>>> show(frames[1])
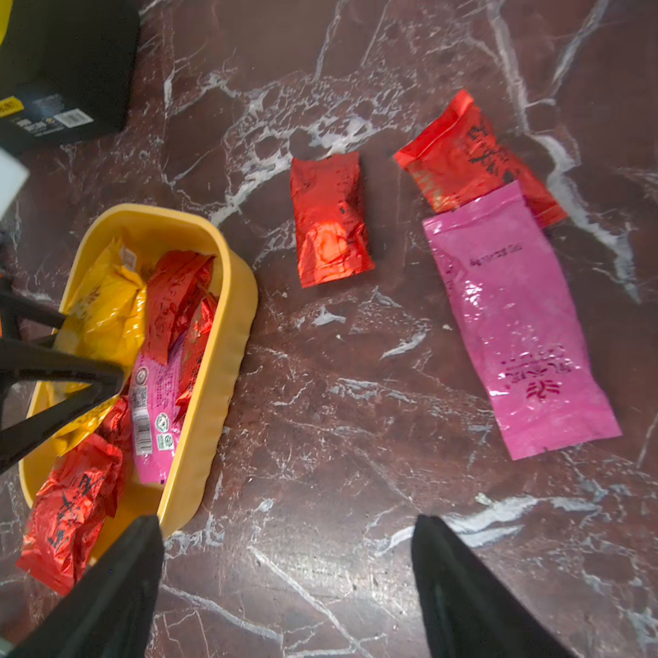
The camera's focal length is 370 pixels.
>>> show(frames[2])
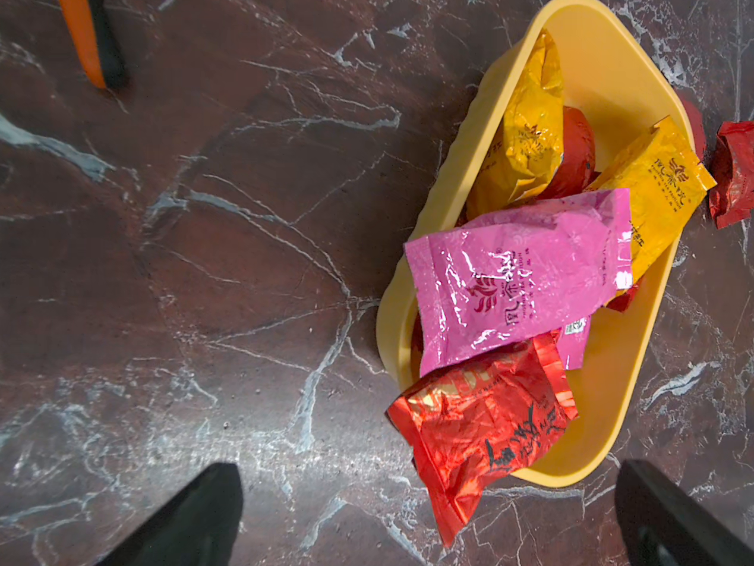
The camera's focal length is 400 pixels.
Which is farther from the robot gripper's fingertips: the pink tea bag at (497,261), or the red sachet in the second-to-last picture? red sachet
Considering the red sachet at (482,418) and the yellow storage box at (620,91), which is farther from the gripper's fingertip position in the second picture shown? yellow storage box
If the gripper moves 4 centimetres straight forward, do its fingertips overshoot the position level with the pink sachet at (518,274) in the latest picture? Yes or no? No
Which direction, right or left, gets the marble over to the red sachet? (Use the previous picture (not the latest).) left
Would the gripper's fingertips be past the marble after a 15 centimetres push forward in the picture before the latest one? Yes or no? Yes
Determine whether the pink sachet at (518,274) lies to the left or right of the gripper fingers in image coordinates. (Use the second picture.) right
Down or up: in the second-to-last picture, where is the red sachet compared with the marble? up
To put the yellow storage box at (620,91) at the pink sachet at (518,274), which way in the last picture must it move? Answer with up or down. down
